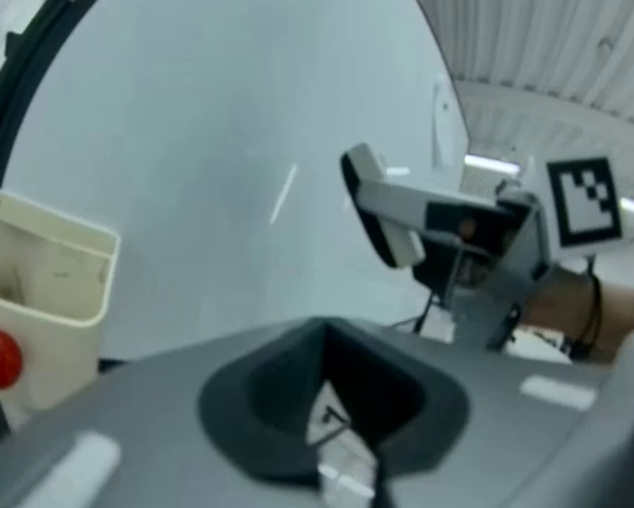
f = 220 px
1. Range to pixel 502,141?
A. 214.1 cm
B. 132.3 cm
A.
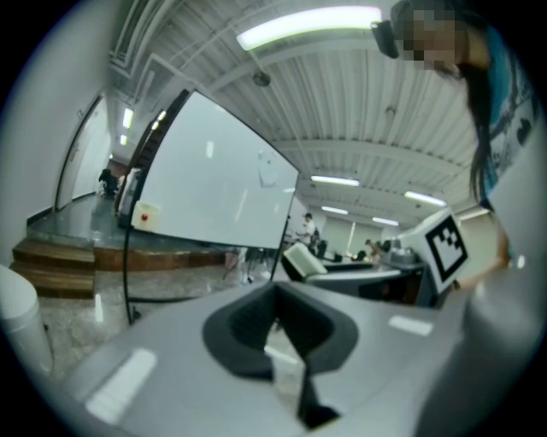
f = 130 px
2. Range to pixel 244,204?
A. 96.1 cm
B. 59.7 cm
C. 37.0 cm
A.
